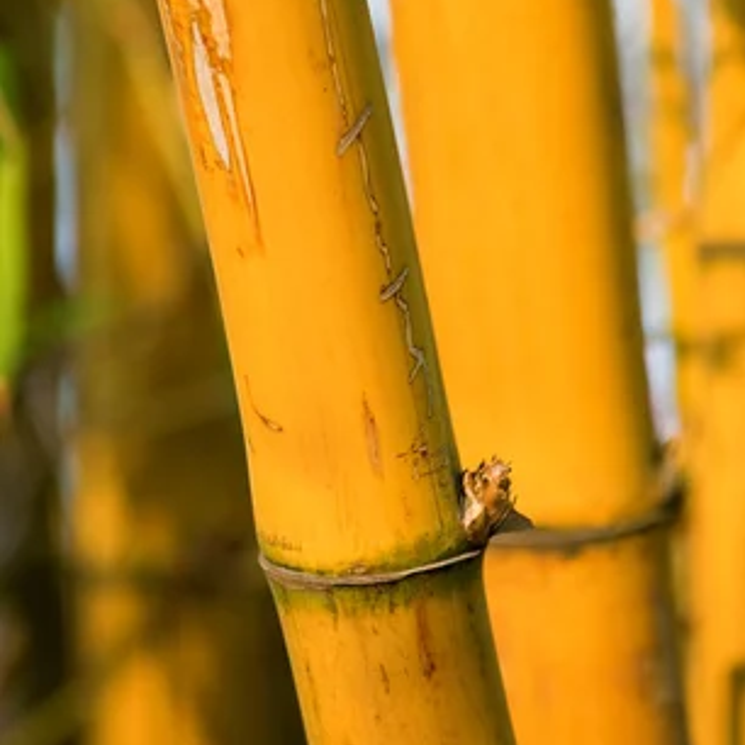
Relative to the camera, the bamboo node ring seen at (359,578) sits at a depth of 98 cm.
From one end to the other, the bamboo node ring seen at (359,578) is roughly 7 cm.
